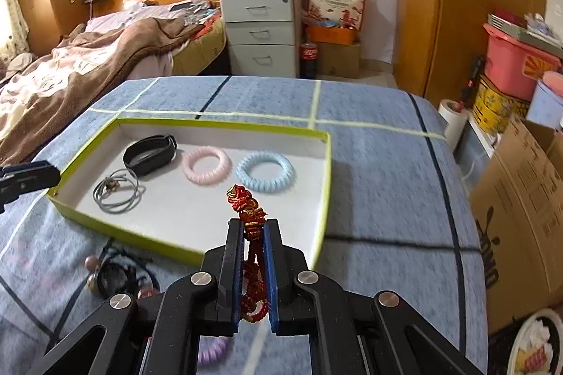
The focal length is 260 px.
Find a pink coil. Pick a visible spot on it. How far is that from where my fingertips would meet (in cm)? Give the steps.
Where the fingertips would meet: at (253, 234), depth ~ 12.9 cm
Pink coil: at (206, 178), depth ~ 25.5 cm
Forward = object depth - fingertip depth = 25.5 - 12.9 = 12.6 cm
Right of the fingertips ~ -4.5 cm
Down from the fingertips ~ -2.0 cm
Distance = sqrt(forward**2 + right**2 + down**2) = sqrt(12.6**2 + (-4.5)**2 + (-2.0)**2) = 13.5 cm
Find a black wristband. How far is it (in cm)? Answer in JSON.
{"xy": [137, 163], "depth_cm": 26.6}
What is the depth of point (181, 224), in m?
0.22
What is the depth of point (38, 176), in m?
0.16
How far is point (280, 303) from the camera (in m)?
0.07
